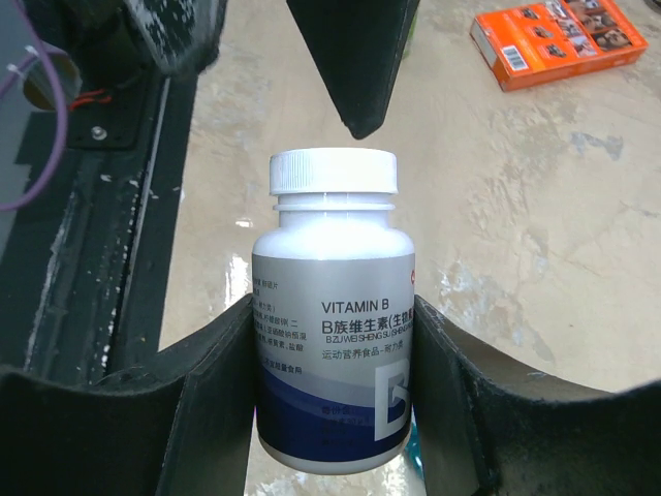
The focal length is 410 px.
Along the camera's viewing axis, pixel (346, 54) is 0.152m out.
The camera depth at pixel (184, 204) is 0.397m.
The image puts pixel (305, 134) at a depth of 0.430m.
The distance separating pixel (164, 303) and pixel (305, 134) is roughly 0.219m.
